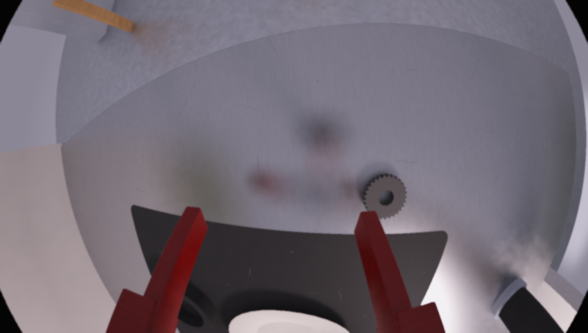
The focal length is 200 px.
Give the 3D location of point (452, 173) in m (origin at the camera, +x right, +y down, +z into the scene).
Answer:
(0.155, 0.007, 0.150)

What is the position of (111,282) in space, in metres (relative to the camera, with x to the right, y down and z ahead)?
(-0.466, 0.298, 0.289)

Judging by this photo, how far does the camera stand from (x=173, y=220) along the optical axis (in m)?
0.204

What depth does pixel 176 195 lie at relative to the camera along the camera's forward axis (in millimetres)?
197

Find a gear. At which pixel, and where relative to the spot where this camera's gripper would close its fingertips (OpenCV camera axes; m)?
(378, 188), offset (0.081, -0.018, 0.033)

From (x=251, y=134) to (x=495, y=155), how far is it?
0.263m

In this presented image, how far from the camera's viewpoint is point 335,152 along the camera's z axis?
6.49 inches

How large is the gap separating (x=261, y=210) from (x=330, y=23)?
1214 millimetres

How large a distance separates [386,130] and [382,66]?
5.8 cm

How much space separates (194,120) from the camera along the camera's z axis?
0.586 feet

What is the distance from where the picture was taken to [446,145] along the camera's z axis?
0.484 ft

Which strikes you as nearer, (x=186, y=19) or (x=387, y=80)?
(x=387, y=80)

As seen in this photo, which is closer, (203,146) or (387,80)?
(387,80)

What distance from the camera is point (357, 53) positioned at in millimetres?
147

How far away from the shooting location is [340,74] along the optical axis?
153 millimetres

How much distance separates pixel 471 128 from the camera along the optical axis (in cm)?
14.0

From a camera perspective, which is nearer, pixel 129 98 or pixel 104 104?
pixel 129 98

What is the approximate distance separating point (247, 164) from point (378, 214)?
0.126m
